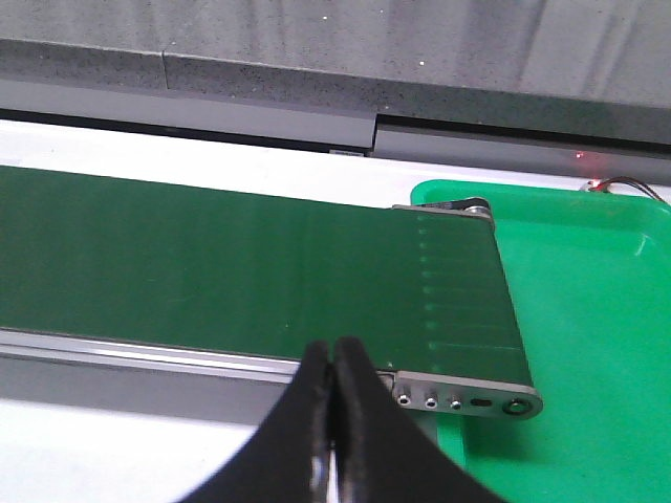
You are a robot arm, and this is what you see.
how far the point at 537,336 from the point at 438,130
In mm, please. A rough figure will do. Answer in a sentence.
The real-world distance between the point at 537,336 and the point at 438,130 is approximately 260 mm.

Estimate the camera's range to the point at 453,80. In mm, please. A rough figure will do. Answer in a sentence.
Along the camera's viewing axis, the point at 453,80 is 524 mm out.

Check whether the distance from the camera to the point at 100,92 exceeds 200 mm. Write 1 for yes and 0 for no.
1

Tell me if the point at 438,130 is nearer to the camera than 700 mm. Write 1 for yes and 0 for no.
1

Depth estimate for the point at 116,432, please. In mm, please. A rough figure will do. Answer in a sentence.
In camera coordinates, the point at 116,432 has a depth of 315 mm.

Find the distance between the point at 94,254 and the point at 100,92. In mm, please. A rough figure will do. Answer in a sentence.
The point at 94,254 and the point at 100,92 are 294 mm apart.

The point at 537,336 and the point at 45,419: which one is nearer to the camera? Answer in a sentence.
Depth-wise, of the point at 537,336 and the point at 45,419, the nearer is the point at 45,419.

